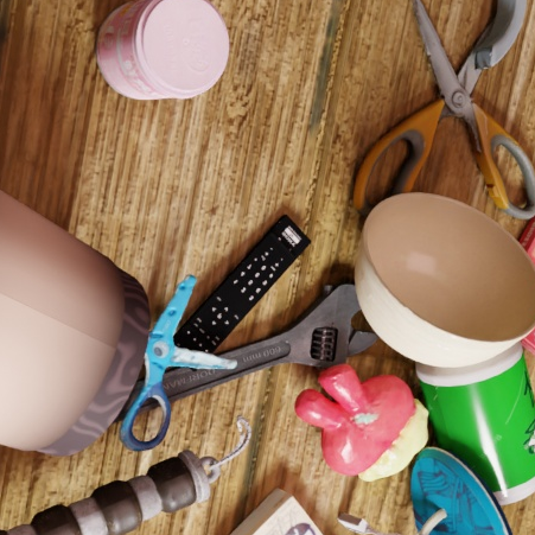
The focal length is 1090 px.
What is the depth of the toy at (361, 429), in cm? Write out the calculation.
Edges: (295, 413), (427, 413)
Physical size across the view: about 10.6 cm
Apparent size = 427 - 295 = 132 px
Depth = focal length * physical size / apparent size = 1090 * 10.6 / 132 = 87.5 cm
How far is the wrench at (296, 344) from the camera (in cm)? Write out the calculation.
Edges: (168, 400), (357, 299)
Physical size across the view: about 16.4 cm
Apparent size = sqrt((357 - 168)^2 + (400 - 299)^2) = 214 px
Depth = focal length * physical size / apparent size = 1090 * 16.4 / 214 = 83.5 cm
